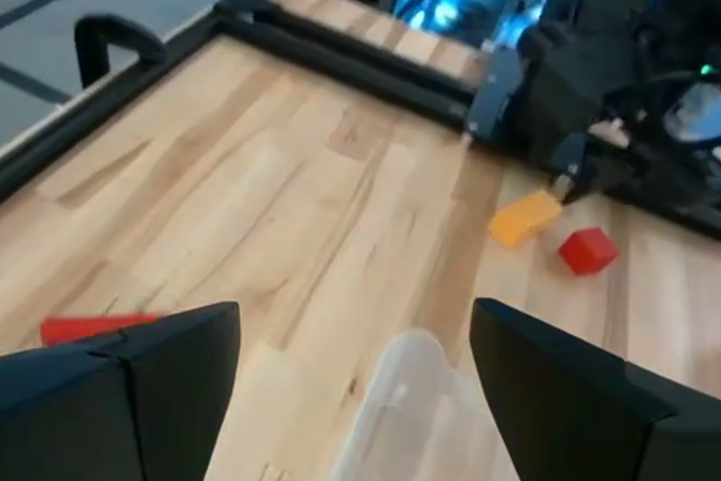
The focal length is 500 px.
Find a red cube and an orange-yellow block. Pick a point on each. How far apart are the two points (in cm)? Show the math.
Red cube: at (589, 252), depth ≈ 42.5 cm
Orange-yellow block: at (521, 218), depth ≈ 43.4 cm
Gap across the image ≈ 6.2 cm
Depth gap = 43.4 - 42.5 = 0.9 cm
Straight-line distance = √(gap across the image² + depth gap²) = √(6.2² + 0.9²) = 6.3 cm
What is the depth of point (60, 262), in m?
0.36
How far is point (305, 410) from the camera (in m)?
0.32
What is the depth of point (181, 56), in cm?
52.7
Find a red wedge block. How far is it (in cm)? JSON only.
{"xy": [62, 329], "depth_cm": 30.5}
